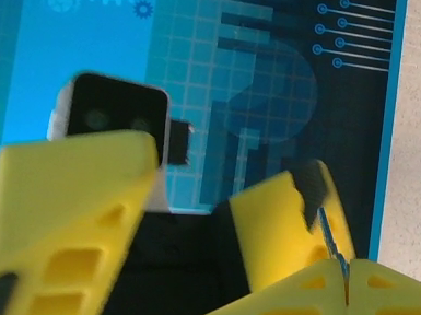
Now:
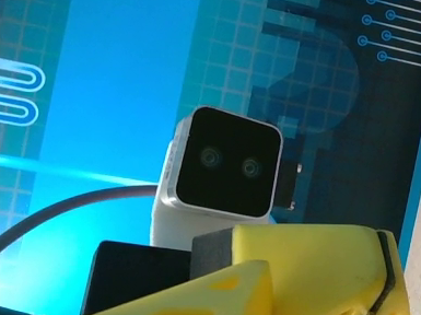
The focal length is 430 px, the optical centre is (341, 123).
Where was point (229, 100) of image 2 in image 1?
[189, 115]
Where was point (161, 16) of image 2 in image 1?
[114, 38]
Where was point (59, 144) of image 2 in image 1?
hidden
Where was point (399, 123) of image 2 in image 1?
[360, 126]
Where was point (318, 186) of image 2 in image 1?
hidden
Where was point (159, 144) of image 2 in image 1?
hidden
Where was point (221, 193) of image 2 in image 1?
moved
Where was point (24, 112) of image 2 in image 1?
out of view
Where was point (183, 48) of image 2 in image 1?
[139, 68]
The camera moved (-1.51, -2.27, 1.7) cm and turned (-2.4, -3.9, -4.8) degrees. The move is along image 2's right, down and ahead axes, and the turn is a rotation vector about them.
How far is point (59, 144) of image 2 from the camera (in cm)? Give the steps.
Match in image 1: hidden, so can't triangulate
Depth by eye ≈ 66.4 cm
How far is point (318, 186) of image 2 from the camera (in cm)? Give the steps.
Match in image 1: hidden, so can't triangulate
Depth by eye ≈ 73.7 cm
